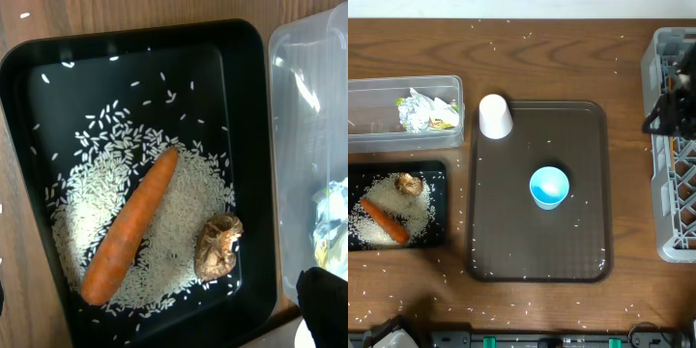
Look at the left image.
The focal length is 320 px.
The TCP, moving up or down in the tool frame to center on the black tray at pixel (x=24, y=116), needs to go 1.5cm up.
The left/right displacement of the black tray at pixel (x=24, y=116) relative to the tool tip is 8.5cm to the left.
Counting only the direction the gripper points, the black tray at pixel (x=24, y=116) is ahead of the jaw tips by 13.5cm.
